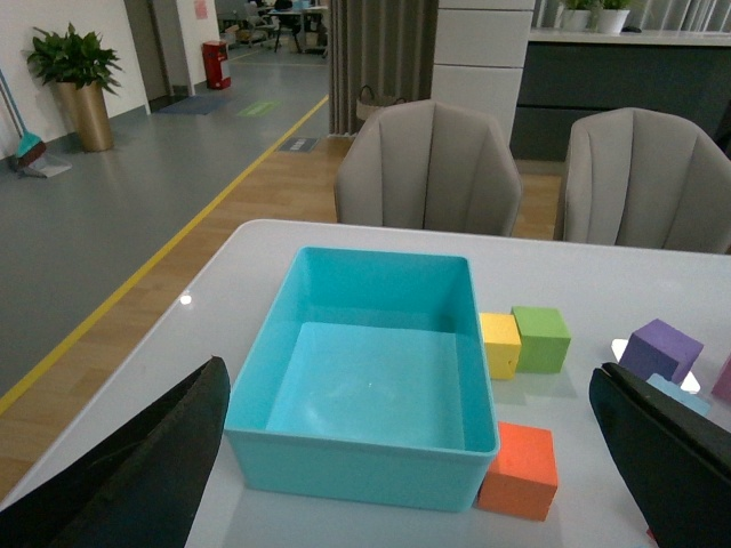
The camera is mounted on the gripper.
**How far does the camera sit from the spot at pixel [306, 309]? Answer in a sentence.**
That's 26.6 inches.

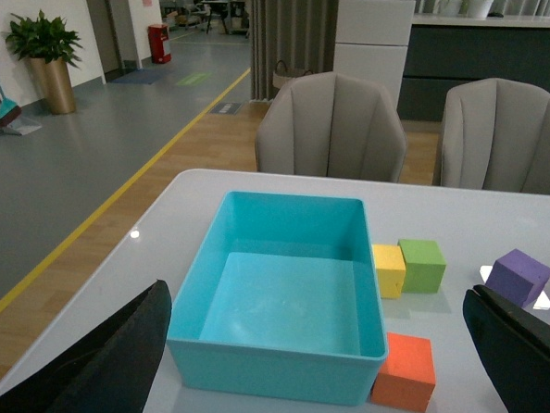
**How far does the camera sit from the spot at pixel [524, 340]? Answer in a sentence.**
That's 3.0 inches.

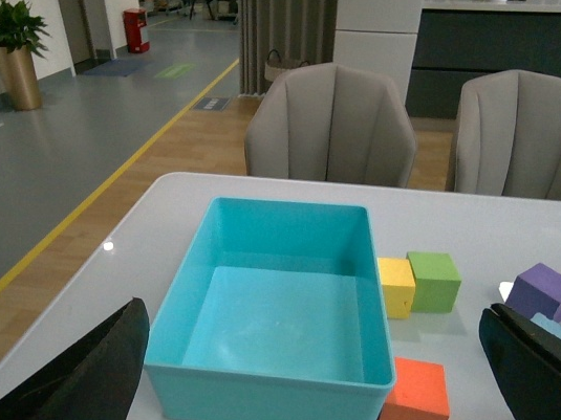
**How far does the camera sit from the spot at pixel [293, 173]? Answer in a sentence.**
That's 42.0 inches.

